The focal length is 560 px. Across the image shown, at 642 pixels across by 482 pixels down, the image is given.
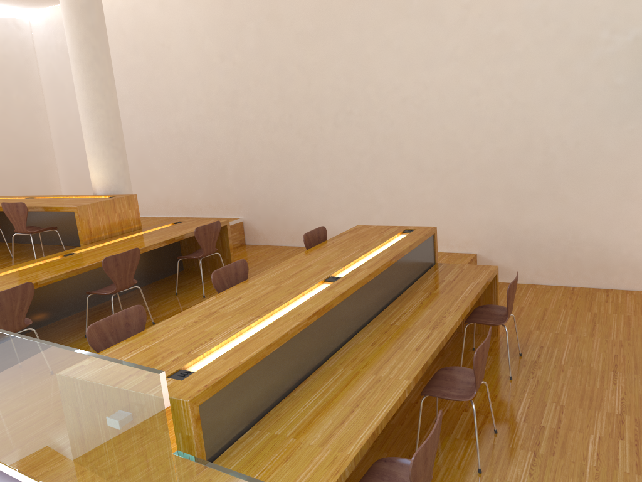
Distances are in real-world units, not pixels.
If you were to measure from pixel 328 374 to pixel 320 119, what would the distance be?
4345 millimetres

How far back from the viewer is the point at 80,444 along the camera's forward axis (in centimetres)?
240

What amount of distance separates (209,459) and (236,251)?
514cm

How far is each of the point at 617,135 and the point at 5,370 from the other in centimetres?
527

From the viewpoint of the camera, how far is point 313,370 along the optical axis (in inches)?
118

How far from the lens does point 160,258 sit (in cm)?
621

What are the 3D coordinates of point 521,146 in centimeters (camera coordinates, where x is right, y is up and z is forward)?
(204, 96, 568)

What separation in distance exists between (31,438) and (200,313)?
1.00 metres

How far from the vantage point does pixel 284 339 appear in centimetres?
270

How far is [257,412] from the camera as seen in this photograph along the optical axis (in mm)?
2541

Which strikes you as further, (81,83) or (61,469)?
(81,83)

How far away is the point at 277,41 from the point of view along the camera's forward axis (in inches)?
264

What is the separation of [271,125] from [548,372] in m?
4.48

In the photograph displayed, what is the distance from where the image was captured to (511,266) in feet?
19.7

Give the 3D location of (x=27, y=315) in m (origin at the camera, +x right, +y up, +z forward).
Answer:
(-2.56, -0.65, 4.85)

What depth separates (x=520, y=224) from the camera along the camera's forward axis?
5.86 m

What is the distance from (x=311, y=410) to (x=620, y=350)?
286 cm

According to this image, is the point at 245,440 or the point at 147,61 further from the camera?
the point at 147,61

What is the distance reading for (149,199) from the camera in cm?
835

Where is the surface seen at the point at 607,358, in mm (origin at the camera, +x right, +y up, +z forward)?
(2124, -873, 4127)

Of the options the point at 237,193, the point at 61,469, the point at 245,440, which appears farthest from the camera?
the point at 237,193

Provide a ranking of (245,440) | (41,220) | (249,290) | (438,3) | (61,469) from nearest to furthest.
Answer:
(245,440) → (61,469) → (249,290) → (438,3) → (41,220)

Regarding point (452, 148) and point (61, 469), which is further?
point (452, 148)
